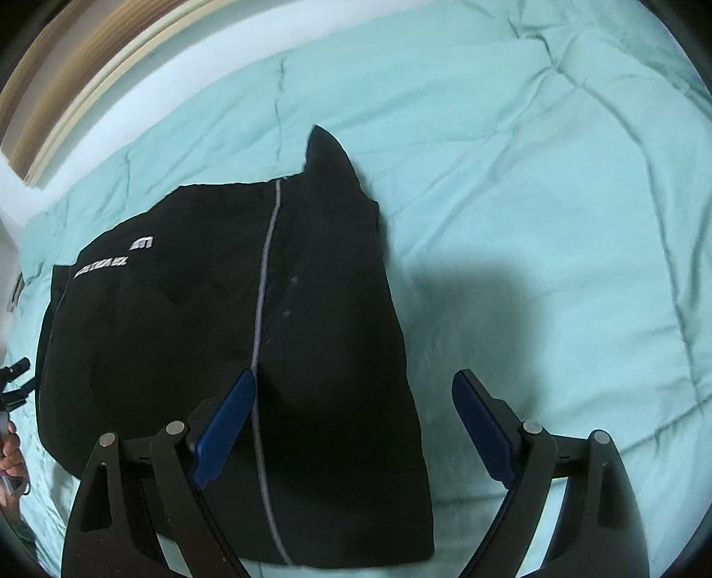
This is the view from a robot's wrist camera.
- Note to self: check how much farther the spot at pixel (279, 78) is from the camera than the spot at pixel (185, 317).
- 13.3 cm
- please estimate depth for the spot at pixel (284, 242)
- 15.4 cm
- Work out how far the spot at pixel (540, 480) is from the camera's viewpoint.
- 4.4 cm
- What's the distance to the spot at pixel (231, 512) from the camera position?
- 8.6 cm
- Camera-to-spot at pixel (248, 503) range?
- 8.9 cm
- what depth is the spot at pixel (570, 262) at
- 12.6 cm
